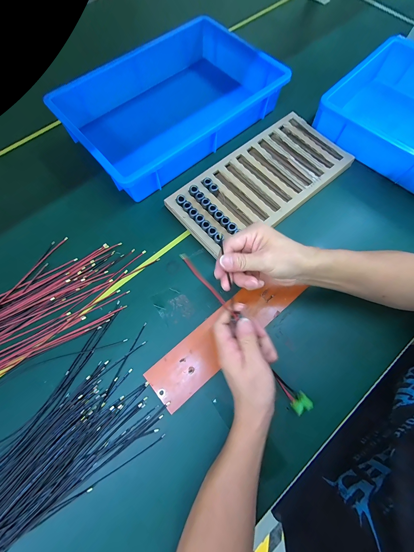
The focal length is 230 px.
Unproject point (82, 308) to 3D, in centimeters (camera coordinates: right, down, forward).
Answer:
(-21.5, 5.7, 39.8)

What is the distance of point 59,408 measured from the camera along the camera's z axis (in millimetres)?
341

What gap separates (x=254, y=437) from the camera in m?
0.294

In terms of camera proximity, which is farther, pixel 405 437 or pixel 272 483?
pixel 272 483

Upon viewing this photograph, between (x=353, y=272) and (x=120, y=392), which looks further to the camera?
(x=120, y=392)

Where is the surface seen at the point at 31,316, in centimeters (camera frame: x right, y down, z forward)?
(-29.2, 6.7, 38.3)

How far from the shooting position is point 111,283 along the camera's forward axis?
41.0 cm

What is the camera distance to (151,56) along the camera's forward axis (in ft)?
1.692

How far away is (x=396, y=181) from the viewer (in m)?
0.463

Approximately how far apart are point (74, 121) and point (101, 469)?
640 millimetres

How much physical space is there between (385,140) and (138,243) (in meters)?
0.489

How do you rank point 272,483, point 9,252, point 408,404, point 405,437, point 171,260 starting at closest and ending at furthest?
point 405,437 → point 408,404 → point 272,483 → point 171,260 → point 9,252

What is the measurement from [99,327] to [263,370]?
27.1 centimetres

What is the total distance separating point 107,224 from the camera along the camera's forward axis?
461mm

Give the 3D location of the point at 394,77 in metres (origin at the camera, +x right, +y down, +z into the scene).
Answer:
(0.432, -0.457, 0.529)

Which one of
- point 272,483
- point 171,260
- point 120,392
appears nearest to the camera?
point 272,483

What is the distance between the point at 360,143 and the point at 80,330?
0.626 metres

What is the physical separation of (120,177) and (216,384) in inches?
14.96

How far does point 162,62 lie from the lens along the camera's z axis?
0.542 m

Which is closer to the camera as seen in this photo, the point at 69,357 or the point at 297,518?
the point at 297,518

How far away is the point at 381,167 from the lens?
463 millimetres

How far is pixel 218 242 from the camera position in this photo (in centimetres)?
40.8

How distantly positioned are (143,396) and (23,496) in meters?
0.189
